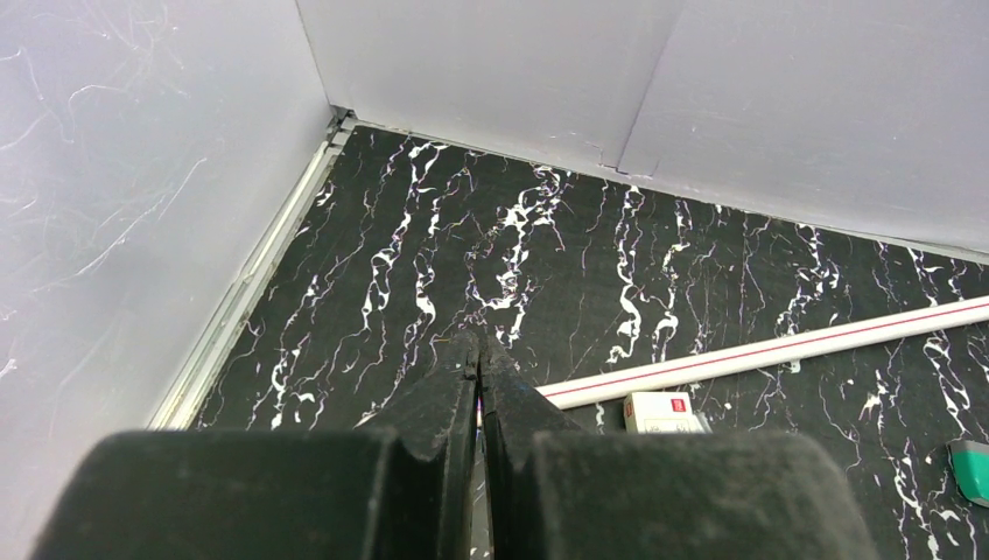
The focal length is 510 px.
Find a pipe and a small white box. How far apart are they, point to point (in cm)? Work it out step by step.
Pipe: at (591, 390), depth ≈ 47.6 cm
Small white box: at (657, 411), depth ≈ 45.3 cm
Gap across the image ≈ 5.6 cm
Depth gap = 47.6 - 45.3 = 2.3 cm
Straight-line distance = √(gap across the image² + depth gap²) = √(5.6² + 2.3²) = 6.1 cm
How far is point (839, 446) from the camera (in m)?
0.480
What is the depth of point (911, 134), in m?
0.499
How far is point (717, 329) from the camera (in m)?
0.537
